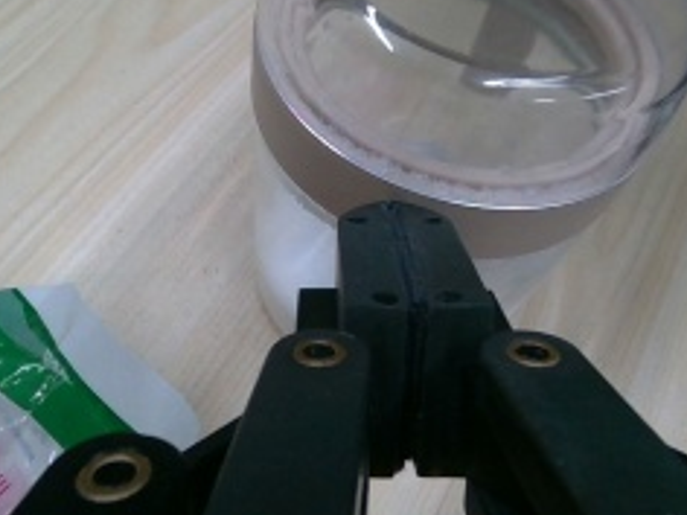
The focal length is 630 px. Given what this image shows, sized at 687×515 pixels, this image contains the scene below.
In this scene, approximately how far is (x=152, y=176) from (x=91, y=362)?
0.297ft

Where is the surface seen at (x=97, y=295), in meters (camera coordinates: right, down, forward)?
(-0.071, 0.011, 0.183)

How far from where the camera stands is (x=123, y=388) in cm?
12.5

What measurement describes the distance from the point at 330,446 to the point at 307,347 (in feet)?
0.06

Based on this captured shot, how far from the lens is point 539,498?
6.0cm

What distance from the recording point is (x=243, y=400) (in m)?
0.17

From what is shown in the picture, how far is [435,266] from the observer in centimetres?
9.1

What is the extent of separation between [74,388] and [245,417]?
0.247 ft

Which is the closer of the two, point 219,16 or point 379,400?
point 379,400

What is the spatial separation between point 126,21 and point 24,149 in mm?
68

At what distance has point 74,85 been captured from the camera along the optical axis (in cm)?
22.0

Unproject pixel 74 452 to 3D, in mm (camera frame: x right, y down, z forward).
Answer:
(-27, 20, 63)

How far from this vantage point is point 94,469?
61 mm

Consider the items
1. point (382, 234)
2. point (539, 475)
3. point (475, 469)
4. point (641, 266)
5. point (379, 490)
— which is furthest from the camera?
point (641, 266)

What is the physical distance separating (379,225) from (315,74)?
0.03m

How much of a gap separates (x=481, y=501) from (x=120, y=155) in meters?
0.17

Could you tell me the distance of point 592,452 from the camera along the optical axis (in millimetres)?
59

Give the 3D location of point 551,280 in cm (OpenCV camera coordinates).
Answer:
(6.7, 0.8, 20.4)

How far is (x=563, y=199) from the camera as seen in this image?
121 mm

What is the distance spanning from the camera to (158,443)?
64 mm

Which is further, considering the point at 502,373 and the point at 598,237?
the point at 598,237

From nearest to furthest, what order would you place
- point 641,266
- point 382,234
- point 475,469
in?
point 475,469, point 382,234, point 641,266
